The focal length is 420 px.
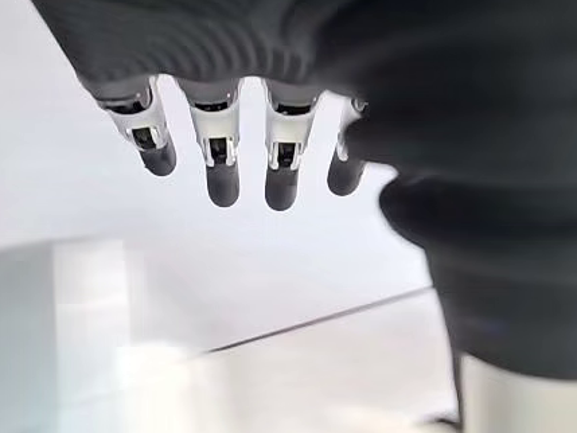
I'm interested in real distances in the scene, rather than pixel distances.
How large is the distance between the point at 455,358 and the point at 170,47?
0.125 metres

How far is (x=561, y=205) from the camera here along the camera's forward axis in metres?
0.065

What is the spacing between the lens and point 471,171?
0.211 ft

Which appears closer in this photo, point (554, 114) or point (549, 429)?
point (554, 114)

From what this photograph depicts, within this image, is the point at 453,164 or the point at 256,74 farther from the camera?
the point at 256,74

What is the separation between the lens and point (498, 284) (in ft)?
0.242

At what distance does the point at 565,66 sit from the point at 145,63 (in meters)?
0.075

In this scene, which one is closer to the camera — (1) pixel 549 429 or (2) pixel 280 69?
(2) pixel 280 69

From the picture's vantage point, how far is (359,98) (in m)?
0.074

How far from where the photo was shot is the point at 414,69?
0.200 feet

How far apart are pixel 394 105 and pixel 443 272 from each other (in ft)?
0.108

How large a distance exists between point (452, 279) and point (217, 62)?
0.061 meters

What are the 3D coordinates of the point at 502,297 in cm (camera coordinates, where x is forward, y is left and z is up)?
(7.7, -3.8, -1.5)

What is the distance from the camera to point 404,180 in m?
0.080

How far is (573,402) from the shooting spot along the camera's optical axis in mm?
120

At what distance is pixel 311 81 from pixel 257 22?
0.014m

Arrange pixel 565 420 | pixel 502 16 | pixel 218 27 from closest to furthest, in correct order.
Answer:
pixel 502 16 → pixel 218 27 → pixel 565 420

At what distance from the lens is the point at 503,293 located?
7.6 centimetres

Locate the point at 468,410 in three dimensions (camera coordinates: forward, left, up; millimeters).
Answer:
(144, -63, -68)

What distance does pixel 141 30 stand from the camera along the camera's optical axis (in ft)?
0.264

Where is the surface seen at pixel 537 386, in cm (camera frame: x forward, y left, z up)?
(12.2, -7.2, -5.0)

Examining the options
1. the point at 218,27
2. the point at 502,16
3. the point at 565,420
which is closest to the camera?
the point at 502,16

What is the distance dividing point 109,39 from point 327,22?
4.6cm
